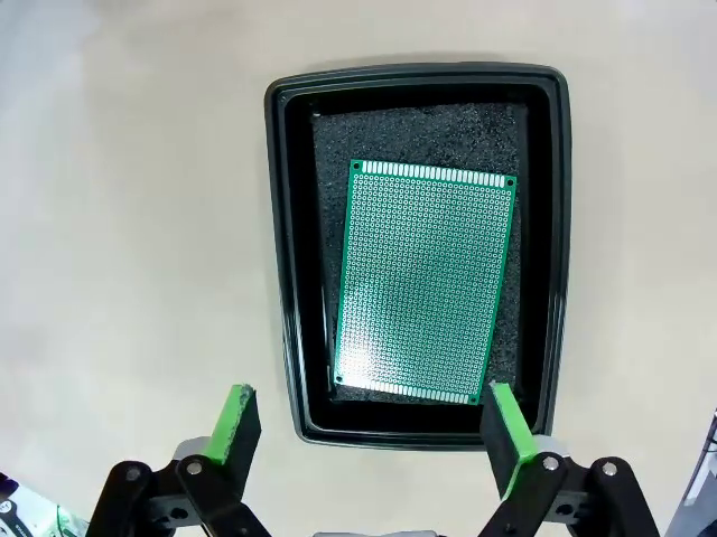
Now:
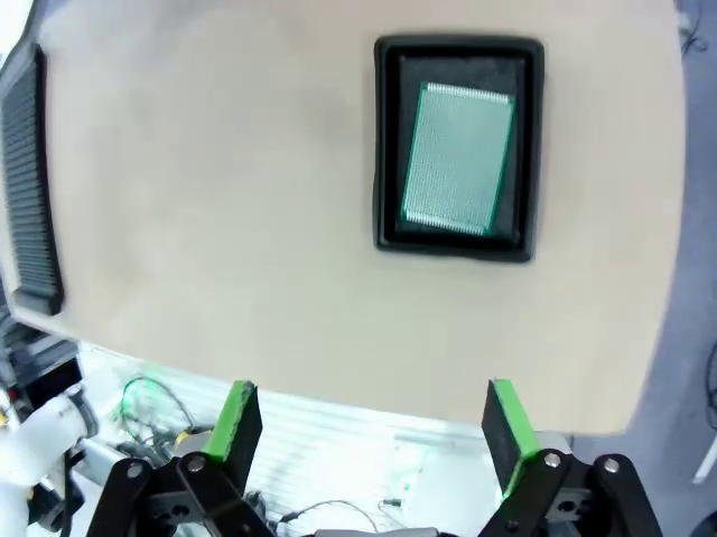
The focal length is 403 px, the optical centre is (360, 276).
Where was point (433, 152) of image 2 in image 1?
[378, 282]
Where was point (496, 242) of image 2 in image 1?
hidden
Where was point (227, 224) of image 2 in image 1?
[100, 375]
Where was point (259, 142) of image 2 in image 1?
[117, 264]
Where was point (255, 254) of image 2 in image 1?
[142, 417]
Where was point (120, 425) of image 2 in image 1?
out of view
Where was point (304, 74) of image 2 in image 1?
[164, 154]
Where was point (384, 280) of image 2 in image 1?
[321, 460]
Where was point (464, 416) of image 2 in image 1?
out of view
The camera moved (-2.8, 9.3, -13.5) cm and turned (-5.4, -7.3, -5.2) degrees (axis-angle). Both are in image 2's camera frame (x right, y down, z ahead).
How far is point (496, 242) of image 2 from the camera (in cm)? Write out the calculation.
In image 1: hidden, so can't triangulate
Depth ≈ 33.4 cm
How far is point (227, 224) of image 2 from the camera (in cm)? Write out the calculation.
In image 1: (100, 375)
Lens distortion: too large to triangulate
Depth ≈ 43.4 cm
